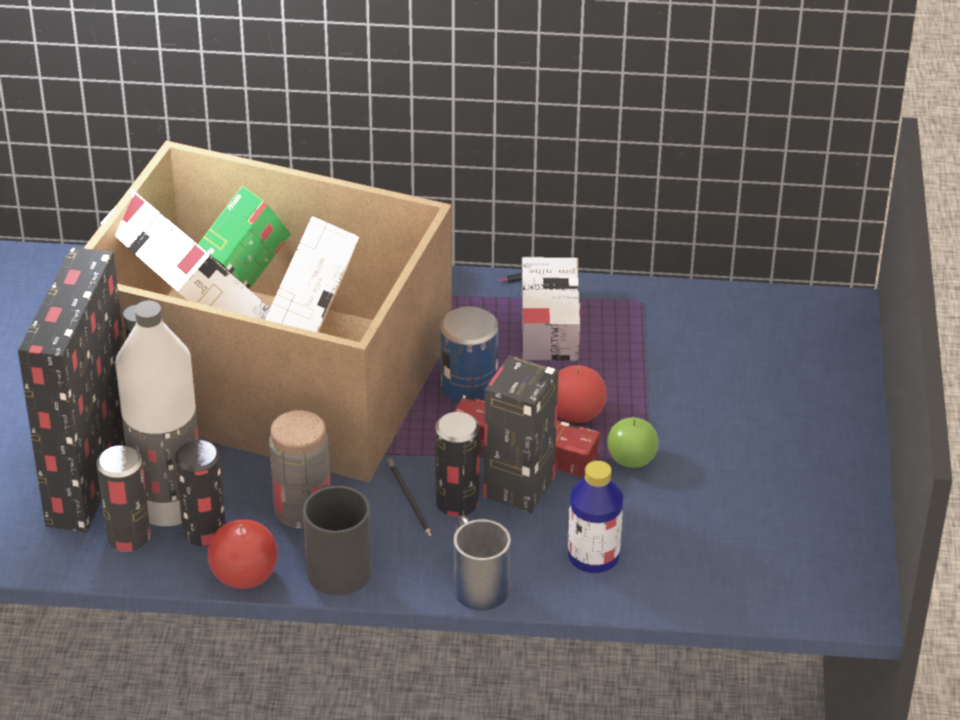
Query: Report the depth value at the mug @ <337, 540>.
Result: 2.84 m
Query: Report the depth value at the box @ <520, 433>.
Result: 2.92 m
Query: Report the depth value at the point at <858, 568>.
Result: 2.94 m
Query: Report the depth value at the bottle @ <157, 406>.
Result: 2.85 m
